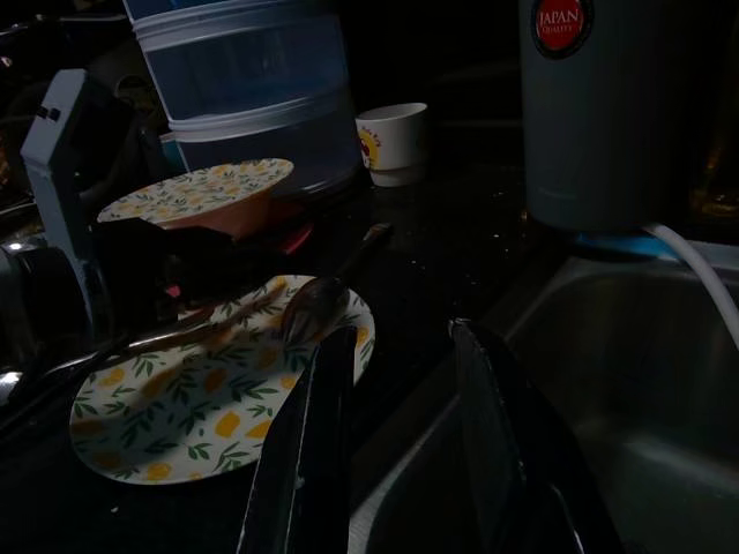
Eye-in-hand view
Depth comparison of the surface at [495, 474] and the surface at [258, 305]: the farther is the surface at [258, 305].
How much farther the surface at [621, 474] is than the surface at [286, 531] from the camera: 32.9 cm.
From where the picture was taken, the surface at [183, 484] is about 23.2 cm away.
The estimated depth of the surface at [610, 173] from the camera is 34.2 cm.
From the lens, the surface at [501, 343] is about 9.4 cm away.
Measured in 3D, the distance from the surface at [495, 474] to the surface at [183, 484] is 20.9 cm.
